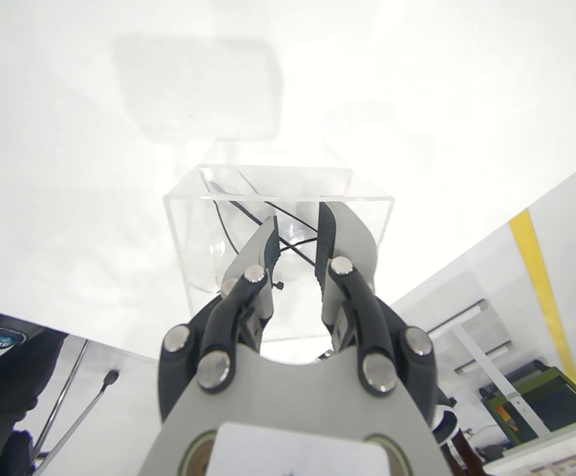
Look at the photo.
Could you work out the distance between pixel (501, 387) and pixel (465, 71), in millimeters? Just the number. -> 1689
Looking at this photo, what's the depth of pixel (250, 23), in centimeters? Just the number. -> 8.4
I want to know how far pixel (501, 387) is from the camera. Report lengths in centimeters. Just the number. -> 115.1
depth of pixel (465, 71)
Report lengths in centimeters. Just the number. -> 10.0
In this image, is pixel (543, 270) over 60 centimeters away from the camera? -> Yes.
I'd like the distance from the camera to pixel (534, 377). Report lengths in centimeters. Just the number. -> 186.2
